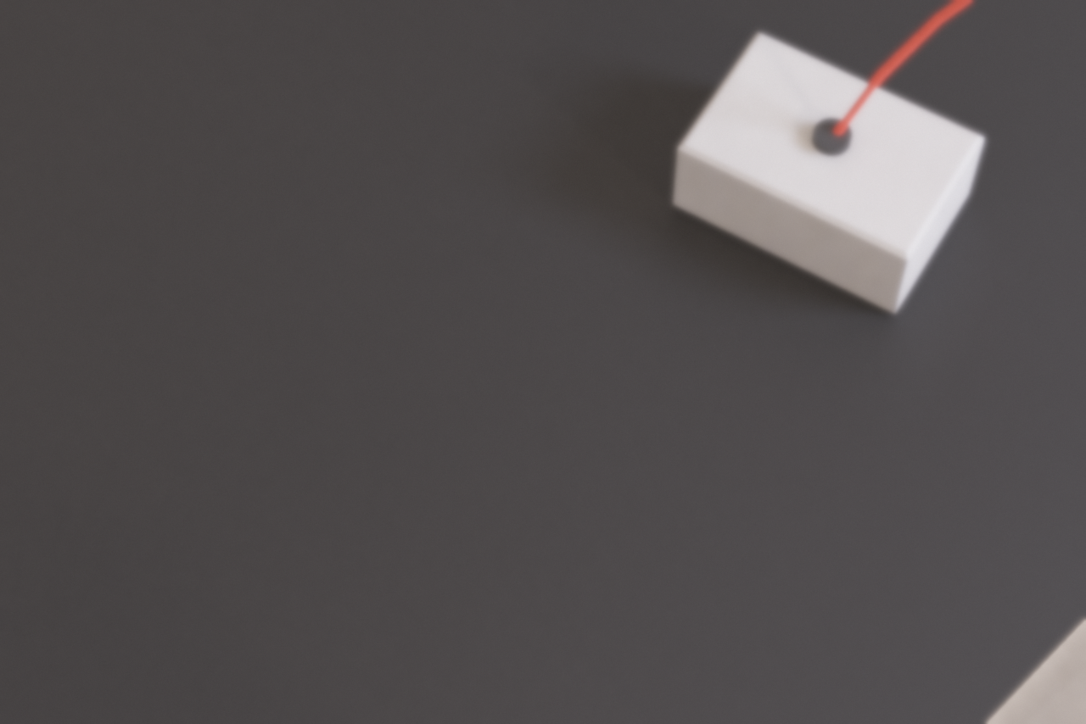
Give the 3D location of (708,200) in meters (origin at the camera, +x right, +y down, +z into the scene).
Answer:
(0.068, -0.067, 0.937)

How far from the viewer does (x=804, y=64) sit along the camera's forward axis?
0.937 meters

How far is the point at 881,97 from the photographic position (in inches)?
36.55

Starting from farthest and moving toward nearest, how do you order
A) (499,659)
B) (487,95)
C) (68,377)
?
(487,95) → (68,377) → (499,659)

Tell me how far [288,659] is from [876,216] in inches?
11.33

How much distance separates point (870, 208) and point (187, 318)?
0.280 metres

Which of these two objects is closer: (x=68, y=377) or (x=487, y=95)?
(x=68, y=377)

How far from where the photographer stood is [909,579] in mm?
873

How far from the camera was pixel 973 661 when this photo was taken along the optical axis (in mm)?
856

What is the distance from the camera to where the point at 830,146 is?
911 mm

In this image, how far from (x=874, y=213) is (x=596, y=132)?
0.137 metres

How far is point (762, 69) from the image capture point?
36.83 inches

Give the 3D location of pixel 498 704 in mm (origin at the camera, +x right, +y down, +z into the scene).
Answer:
(-17, 128, 849)

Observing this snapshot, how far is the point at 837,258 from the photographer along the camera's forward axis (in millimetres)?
919

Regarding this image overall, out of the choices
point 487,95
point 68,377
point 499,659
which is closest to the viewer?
point 499,659

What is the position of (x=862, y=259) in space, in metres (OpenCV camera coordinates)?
(0.128, -0.041, 0.910)

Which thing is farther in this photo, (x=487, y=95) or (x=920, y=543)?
(x=487, y=95)

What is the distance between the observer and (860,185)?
90.7 centimetres

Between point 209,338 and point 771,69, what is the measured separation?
10.06 inches

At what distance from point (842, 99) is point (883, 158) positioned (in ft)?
0.106

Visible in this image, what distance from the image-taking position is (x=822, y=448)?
35.46 inches

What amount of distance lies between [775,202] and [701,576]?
15.4cm
